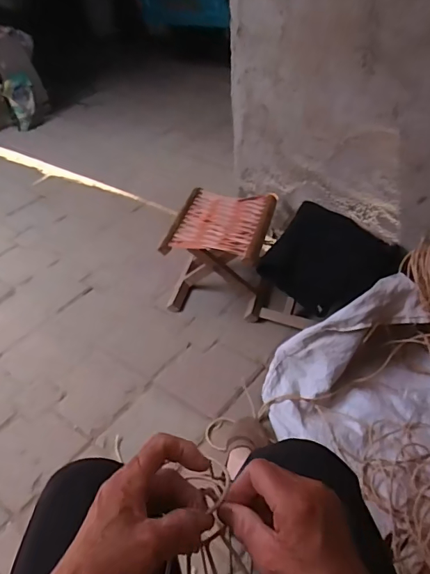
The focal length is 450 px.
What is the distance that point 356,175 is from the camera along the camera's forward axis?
1.212 meters

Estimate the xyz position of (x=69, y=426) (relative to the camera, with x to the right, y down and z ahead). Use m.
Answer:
(-0.346, 0.332, 1.068)

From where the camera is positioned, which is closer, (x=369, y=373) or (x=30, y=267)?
(x=369, y=373)

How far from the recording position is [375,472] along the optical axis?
908 millimetres

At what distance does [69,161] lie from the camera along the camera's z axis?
7.305 ft

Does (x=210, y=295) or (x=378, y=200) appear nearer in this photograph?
(x=378, y=200)

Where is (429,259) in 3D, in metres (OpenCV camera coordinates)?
(0.518, -0.066, 1.085)

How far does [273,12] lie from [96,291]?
3.027 ft

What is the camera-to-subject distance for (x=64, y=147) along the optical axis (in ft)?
7.751

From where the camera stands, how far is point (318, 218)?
1.203m

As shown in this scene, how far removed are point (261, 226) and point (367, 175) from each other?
1.014ft

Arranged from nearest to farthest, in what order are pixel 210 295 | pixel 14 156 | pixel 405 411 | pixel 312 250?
pixel 405 411
pixel 312 250
pixel 210 295
pixel 14 156

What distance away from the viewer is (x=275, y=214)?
1.448m

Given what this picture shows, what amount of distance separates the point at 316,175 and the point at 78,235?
34.98 inches

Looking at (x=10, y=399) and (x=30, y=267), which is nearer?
(x=10, y=399)

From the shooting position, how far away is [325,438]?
0.962m

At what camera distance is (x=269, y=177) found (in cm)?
139.3

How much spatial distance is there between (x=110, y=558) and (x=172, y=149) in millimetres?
2410

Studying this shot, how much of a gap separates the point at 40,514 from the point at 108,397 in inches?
26.52

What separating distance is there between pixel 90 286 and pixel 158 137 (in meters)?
1.451

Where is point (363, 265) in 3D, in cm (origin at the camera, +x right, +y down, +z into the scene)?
(38.3, -5.5, 115.9)

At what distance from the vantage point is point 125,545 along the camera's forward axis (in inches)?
11.10

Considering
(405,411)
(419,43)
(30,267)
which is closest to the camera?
(419,43)
